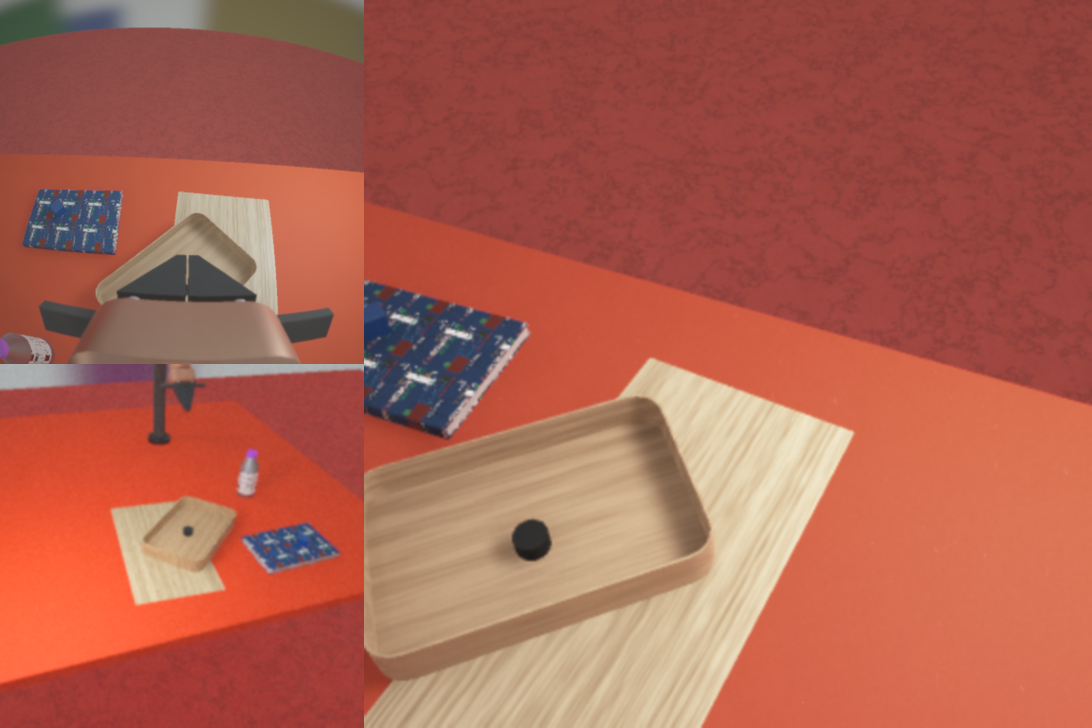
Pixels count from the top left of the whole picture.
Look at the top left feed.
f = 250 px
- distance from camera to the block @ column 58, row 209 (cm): 47.7
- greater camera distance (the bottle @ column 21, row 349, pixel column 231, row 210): pixel column 231, row 210
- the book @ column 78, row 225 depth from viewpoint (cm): 48.5
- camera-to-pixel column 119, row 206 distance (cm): 51.9
